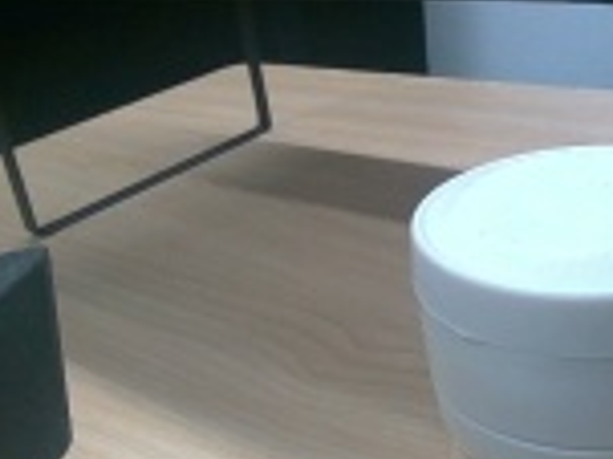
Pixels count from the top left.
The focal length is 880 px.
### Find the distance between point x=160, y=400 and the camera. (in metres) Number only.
0.363

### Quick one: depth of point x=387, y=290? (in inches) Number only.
16.3

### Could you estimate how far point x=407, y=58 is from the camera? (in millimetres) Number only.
1875

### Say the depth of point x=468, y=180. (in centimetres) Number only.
15.9

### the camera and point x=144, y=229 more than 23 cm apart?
Yes.

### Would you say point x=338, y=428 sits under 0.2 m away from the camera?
No.

